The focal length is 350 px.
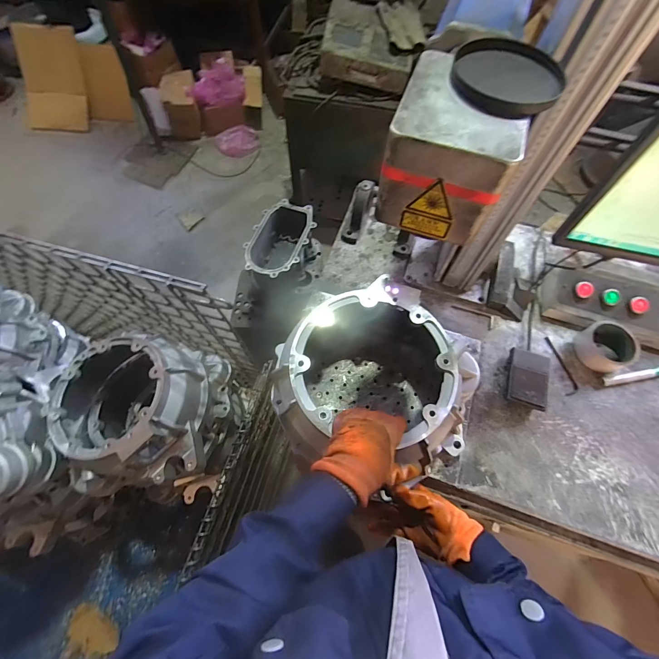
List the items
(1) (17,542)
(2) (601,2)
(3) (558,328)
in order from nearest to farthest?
(2) (601,2), (3) (558,328), (1) (17,542)

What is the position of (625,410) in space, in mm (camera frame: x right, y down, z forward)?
(544, 149, 634)

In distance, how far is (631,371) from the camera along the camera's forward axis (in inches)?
26.35

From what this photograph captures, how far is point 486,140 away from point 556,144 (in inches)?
9.43

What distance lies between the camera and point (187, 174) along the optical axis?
6.365 ft

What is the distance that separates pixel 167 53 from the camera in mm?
2084

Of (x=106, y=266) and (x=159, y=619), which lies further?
(x=106, y=266)

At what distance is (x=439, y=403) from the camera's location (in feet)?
1.61

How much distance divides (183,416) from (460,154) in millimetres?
679

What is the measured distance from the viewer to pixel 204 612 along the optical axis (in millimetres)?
278

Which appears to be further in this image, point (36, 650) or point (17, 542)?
point (36, 650)

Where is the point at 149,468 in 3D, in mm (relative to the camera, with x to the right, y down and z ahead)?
(-355, 275, 682)

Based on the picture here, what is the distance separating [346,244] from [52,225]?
1.88 m

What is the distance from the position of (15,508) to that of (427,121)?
98.4 centimetres

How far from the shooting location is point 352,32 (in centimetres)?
117.3

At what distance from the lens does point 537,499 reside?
0.56m

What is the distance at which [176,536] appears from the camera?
41.15 inches

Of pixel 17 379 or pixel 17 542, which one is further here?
pixel 17 542

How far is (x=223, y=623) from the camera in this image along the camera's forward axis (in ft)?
0.90

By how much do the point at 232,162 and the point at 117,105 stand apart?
89.2 centimetres

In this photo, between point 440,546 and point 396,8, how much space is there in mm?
1589

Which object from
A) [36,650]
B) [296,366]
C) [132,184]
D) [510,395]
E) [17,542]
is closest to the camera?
[296,366]

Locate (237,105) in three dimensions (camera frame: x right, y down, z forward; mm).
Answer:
(-553, -1349, 2076)
